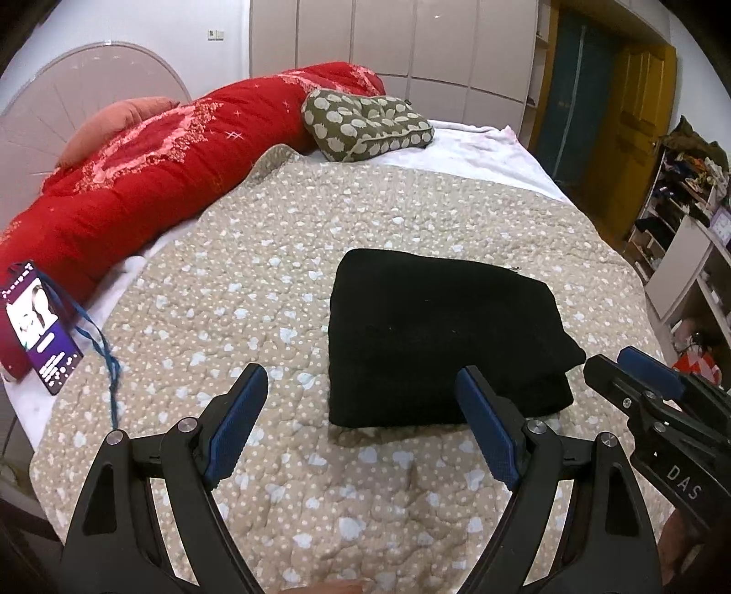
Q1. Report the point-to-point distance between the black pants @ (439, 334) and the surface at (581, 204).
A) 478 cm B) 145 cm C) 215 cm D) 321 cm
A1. D

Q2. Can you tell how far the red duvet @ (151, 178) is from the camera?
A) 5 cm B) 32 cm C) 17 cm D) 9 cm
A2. B

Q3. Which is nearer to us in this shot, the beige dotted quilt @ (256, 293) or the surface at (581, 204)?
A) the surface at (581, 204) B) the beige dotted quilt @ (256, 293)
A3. B

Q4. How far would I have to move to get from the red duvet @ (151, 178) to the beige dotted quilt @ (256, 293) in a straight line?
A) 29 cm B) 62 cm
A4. A

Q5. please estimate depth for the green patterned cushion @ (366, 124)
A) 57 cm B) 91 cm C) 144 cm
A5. A

